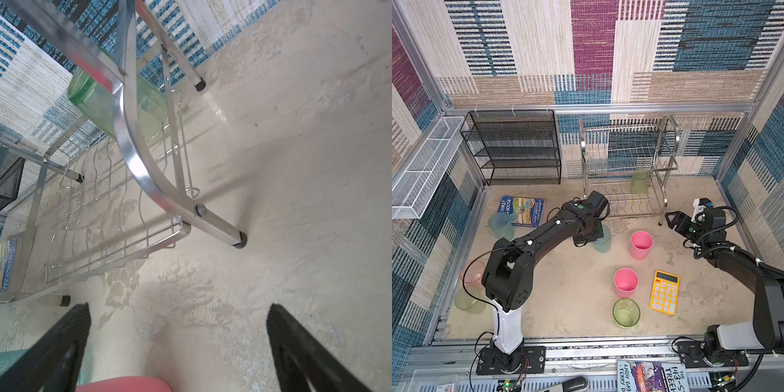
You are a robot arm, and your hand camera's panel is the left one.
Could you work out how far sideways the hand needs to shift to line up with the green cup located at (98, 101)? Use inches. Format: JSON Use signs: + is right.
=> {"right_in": -3.1}
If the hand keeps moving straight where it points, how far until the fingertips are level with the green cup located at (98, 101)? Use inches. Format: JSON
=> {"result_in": 7.1}
